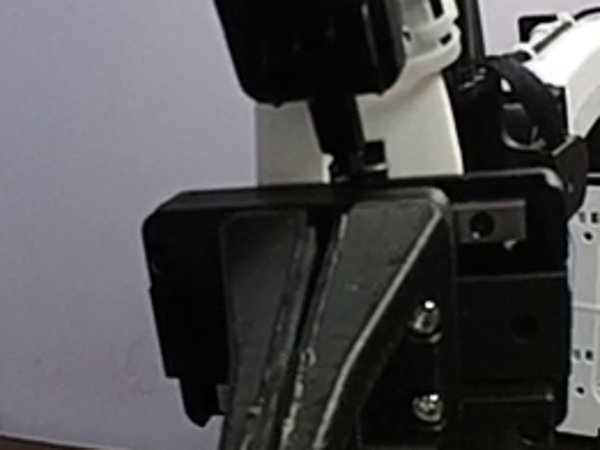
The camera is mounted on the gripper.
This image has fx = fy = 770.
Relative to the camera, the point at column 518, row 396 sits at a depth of 17.0 centimetres.
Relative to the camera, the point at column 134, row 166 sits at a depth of 87.7 centimetres.
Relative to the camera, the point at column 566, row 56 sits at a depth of 38.4 centimetres.
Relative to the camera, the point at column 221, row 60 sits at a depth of 83.0 centimetres.
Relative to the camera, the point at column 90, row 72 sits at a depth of 86.8 centimetres.
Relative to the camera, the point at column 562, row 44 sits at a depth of 40.4 centimetres.
